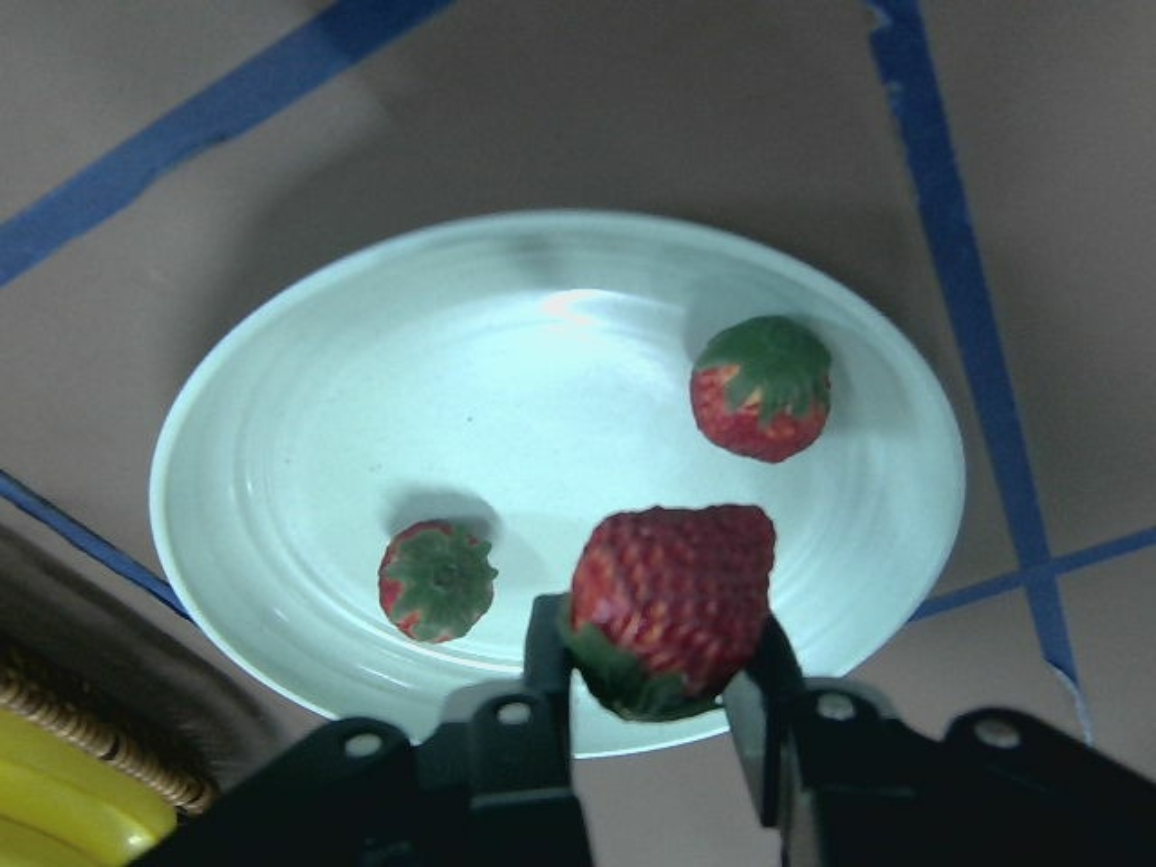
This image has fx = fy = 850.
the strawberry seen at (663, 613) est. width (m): 0.033
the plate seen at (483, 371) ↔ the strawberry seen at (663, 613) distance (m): 0.084
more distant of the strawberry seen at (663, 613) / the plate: plate
